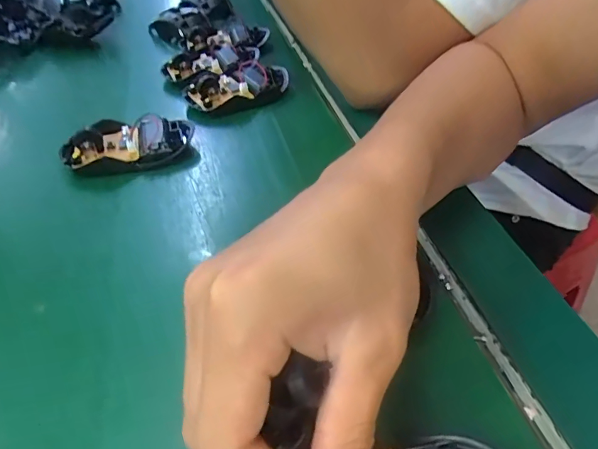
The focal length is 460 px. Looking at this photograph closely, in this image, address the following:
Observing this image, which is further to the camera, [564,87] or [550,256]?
[550,256]

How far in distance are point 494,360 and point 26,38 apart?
0.585 metres

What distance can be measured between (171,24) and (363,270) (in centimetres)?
51.5

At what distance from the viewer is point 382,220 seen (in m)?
0.159

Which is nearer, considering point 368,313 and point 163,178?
point 368,313

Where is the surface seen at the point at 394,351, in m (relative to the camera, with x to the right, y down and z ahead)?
(0.031, 0.041, 0.149)

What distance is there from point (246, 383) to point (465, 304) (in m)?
0.155

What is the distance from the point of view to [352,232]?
0.149 meters

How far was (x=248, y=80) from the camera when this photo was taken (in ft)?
1.352

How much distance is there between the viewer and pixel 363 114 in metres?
0.385

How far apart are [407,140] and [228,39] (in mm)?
362

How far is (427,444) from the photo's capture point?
0.587 ft

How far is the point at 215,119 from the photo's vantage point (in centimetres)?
38.9

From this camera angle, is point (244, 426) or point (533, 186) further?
point (533, 186)

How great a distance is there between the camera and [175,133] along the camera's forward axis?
0.348 m

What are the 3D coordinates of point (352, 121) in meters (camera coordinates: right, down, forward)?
(0.045, -0.086, 0.381)

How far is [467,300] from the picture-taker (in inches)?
9.64

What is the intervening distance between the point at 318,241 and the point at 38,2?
614 mm

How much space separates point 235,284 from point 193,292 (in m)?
0.024

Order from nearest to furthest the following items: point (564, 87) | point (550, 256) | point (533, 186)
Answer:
point (564, 87) < point (533, 186) < point (550, 256)

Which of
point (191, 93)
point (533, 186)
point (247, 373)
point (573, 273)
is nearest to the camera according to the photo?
point (247, 373)

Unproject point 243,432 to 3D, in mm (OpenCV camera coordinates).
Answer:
(-16, 59, 130)

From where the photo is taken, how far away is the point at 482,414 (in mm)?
310
